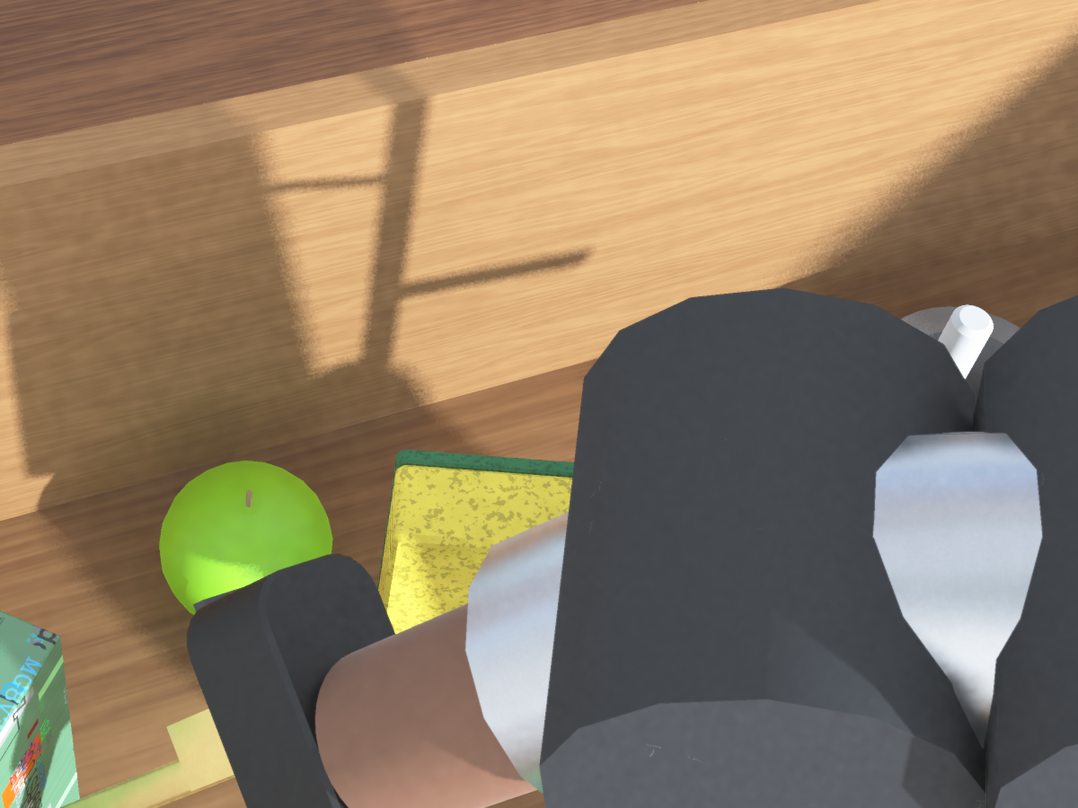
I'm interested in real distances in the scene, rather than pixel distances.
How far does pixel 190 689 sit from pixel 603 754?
0.439m

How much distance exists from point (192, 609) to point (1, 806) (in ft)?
0.658

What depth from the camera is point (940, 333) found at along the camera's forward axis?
97.5cm

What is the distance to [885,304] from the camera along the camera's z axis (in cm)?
104.2

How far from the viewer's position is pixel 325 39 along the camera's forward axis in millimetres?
2062

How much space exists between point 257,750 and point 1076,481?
10.46 inches

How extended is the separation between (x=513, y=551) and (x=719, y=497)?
0.272 feet

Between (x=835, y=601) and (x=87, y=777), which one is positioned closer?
(x=835, y=601)

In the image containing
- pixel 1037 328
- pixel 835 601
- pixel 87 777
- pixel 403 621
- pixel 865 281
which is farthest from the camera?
pixel 865 281

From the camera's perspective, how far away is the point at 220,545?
2.694ft

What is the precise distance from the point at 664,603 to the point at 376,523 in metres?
0.485

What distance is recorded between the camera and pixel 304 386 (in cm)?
90.0

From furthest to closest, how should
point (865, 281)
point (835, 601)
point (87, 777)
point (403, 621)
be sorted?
point (865, 281) > point (87, 777) > point (403, 621) > point (835, 601)

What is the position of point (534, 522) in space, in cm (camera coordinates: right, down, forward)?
(-0.1, 4.2, 67.2)

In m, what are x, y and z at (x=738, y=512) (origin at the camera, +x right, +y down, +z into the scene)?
(0.047, 0.026, 0.451)

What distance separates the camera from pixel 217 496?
831 mm

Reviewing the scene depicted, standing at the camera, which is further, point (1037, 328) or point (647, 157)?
point (647, 157)

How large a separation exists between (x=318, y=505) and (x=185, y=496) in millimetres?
59

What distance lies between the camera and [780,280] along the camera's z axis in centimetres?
100.4

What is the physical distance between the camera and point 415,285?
0.870 metres

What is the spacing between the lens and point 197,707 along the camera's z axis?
848 mm

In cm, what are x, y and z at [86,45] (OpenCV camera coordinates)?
(-47.5, -37.7, 200.5)

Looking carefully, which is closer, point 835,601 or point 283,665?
point 835,601
